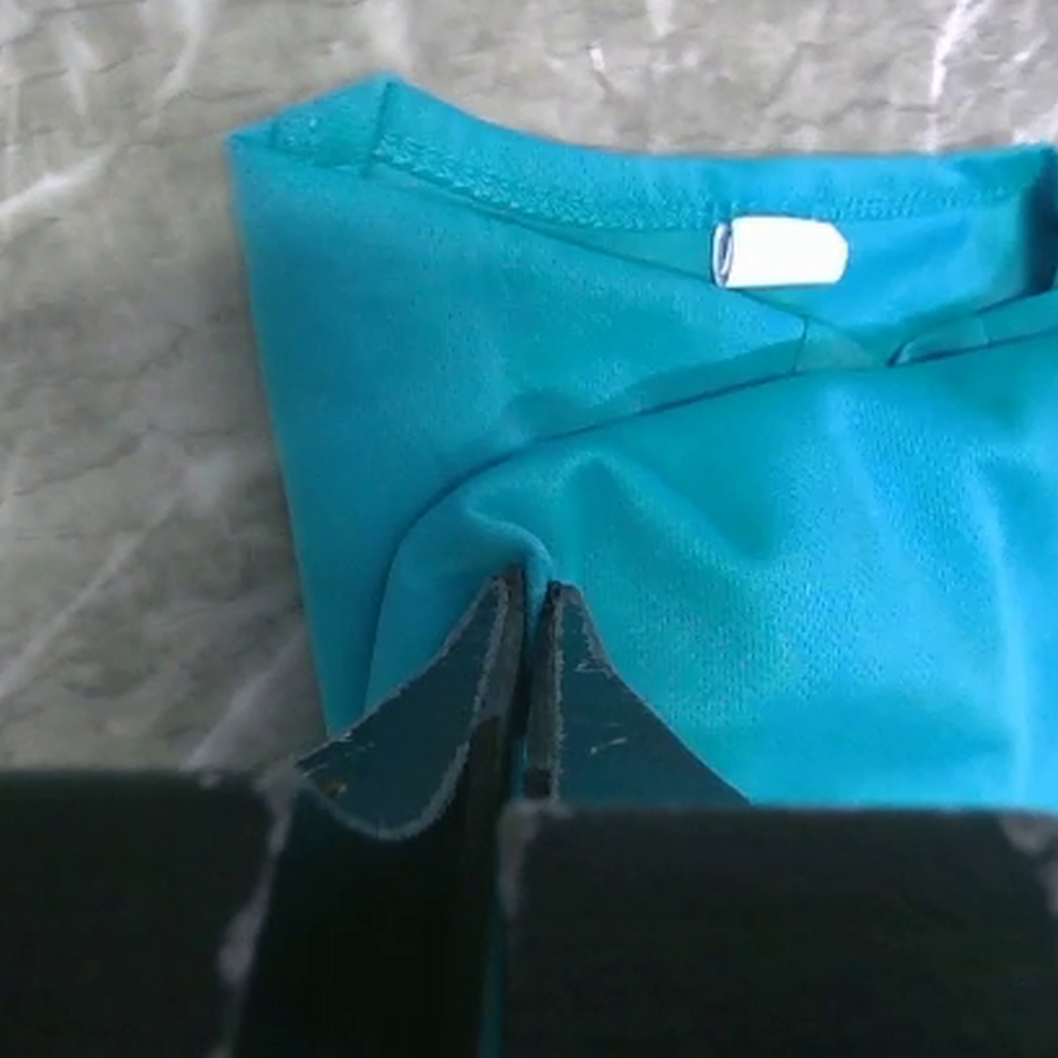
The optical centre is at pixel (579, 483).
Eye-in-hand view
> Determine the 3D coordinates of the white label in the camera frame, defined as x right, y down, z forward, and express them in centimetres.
(3.3, -4.4, 19.1)
